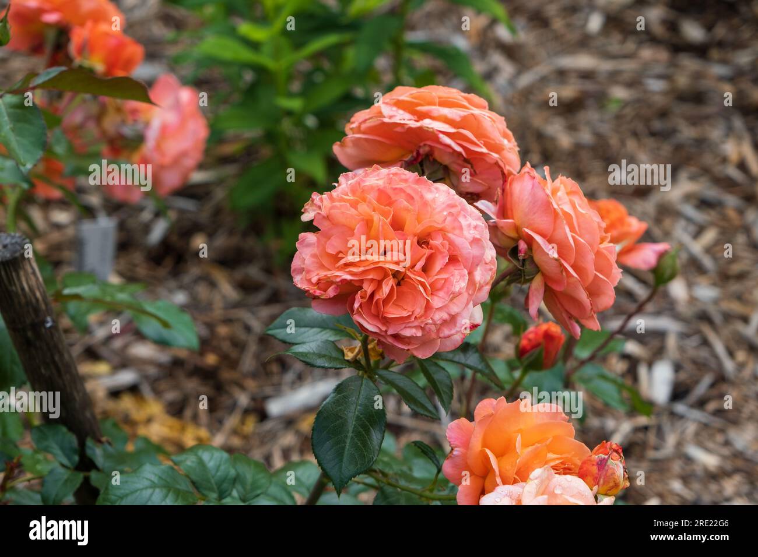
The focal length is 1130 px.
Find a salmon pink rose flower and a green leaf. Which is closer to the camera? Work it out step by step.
Salmon pink rose flower: at (396, 260), depth ≈ 44.8 cm
Green leaf: at (85, 84), depth ≈ 53.6 cm
Compare the depths: 44.8 < 53.6
Closer to the camera: salmon pink rose flower
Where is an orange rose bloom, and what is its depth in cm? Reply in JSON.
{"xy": [434, 139], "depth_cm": 49.1}
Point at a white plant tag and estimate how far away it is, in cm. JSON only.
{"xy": [96, 246], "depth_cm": 90.9}
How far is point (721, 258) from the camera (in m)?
1.06
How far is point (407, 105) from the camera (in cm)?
49.7
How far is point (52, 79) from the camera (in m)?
0.53
